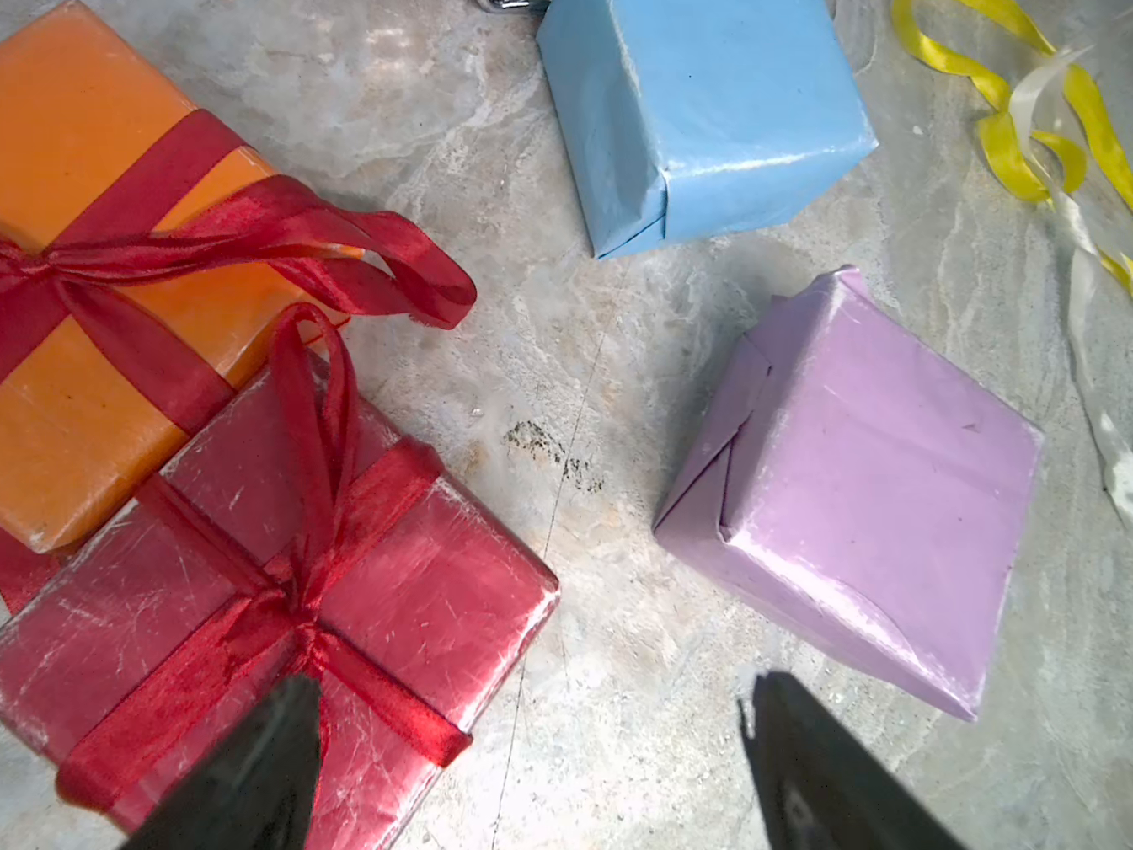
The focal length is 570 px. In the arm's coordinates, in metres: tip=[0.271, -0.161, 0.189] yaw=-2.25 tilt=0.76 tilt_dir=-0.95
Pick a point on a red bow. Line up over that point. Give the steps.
Red bow: at (297, 617)
Spot straight below the gripper: (457, 609)
Gap right in the picture: about -0.050 m
Gap up in the picture: about 0.000 m
Picture right, in the arm's axes = (cos(yaw), sin(yaw)) = (cos(-2.25), sin(-2.25)) = (-0.628, -0.778)
Picture up, in the arm's axes = (-sin(yaw), cos(yaw)) = (0.778, -0.628)
Move = gap right * picture right + gap up * picture up = -0.050 * (-0.628, -0.778) + 0.000 * (0.778, -0.628) = (0.031, 0.039) m
New position = tip + move = (0.271, -0.161) + (0.031, 0.039) = (0.302, -0.122) m
Length of the move = sqrt(0.031^2 + 0.039^2) = 0.050 m
Lined up before the move (within 0.02 m)? 0.050 >= 0.02, so no
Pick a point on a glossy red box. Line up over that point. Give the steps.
Glossy red box: at (419, 600)
Spot straight below the gripper: (457, 609)
Gap right in the picture: about -0.013 m
Gap up in the picture: about 0.003 m
Picture right, in the arm's axes = (cos(yaw), sin(yaw)) = (cos(-2.25), sin(-2.25)) = (-0.628, -0.778)
Picture up, in the arm's axes = (-sin(yaw), cos(yaw)) = (0.778, -0.628)
Move = gap right * picture right + gap up * picture up = -0.013 * (-0.628, -0.778) + 0.003 * (0.778, -0.628) = (0.010, 0.008) m
New position = tip + move = (0.271, -0.161) + (0.010, 0.008) = (0.281, -0.153) m
Length of the move = sqrt(0.010^2 + 0.008^2) = 0.013 m
Lined up before the move (within 0.02 m)? 0.013 < 0.02, so yes
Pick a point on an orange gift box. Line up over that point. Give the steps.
Orange gift box: at (25, 118)
Spot straight below the gripper: (457, 609)
Gap right in the picture: about -0.153 m
Gap up in the picture: about 0.153 m
Picture right, in the arm's axes = (cos(yaw), sin(yaw)) = (cos(-2.25), sin(-2.25)) = (-0.628, -0.778)
Picture up, in the arm's axes = (-sin(yaw), cos(yaw)) = (0.778, -0.628)
Move = gap right * picture right + gap up * picture up = -0.153 * (-0.628, -0.778) + 0.153 * (0.778, -0.628) = (0.215, 0.023) m
New position = tip + move = (0.271, -0.161) + (0.215, 0.023) = (0.486, -0.138) m
Length of the move = sqrt(0.215^2 + 0.023^2) = 0.216 m
Lined up before the move (within 0.02 m)? 0.216 >= 0.02, so no
